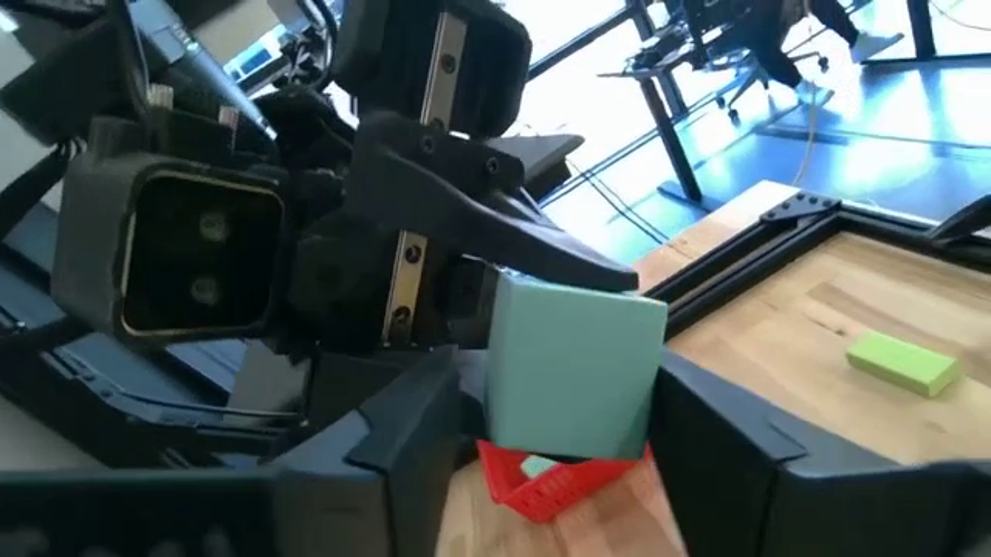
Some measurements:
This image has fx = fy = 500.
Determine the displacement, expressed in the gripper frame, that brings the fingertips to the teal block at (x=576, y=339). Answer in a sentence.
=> The TCP reaches the teal block at (x=576, y=339) after a tool-frame translation of 0.002 metres right, 0.013 metres up and 0.014 metres back.
